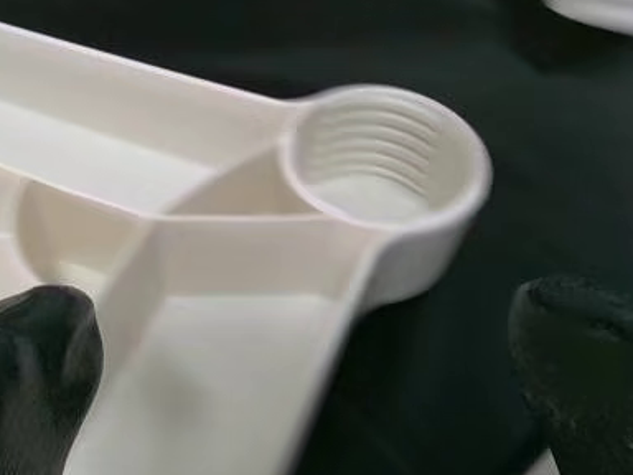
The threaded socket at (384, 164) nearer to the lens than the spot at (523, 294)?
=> Nope.
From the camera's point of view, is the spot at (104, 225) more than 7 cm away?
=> Yep.
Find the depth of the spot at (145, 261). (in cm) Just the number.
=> 14.8
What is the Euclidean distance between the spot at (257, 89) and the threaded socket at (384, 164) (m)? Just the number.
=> 0.066
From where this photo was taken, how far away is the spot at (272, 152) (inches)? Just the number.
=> 6.8
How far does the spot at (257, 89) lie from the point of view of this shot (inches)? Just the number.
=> 8.9
